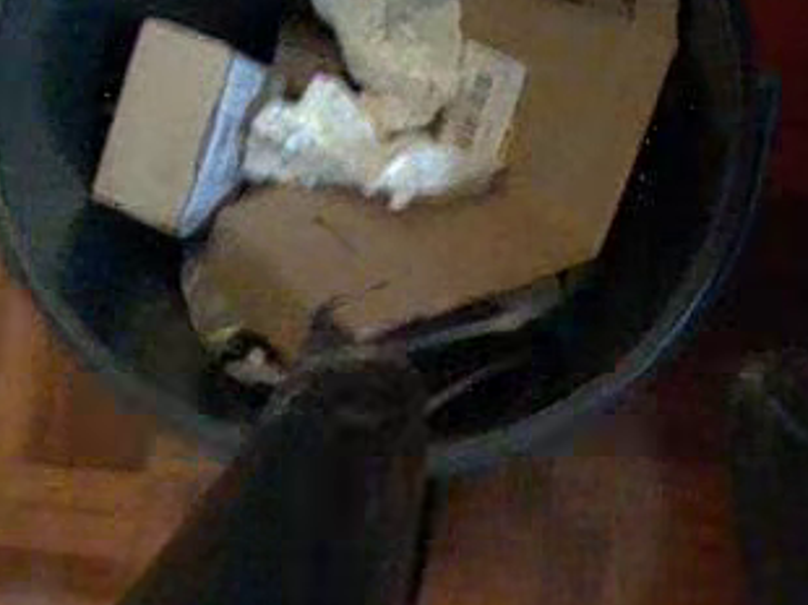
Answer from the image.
Guess the length of the small box. Roughly is fine. Not visible? Then just say "NOT_FOUND".
roughly 0.08 meters
At which pixel can you see a black bin, and how far away, in m? Not visible? Then just say "NOT_FOUND".
column 66, row 264, 0.39 meters
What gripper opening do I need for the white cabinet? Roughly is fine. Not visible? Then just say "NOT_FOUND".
NOT_FOUND
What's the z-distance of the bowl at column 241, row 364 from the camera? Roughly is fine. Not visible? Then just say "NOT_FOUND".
NOT_FOUND
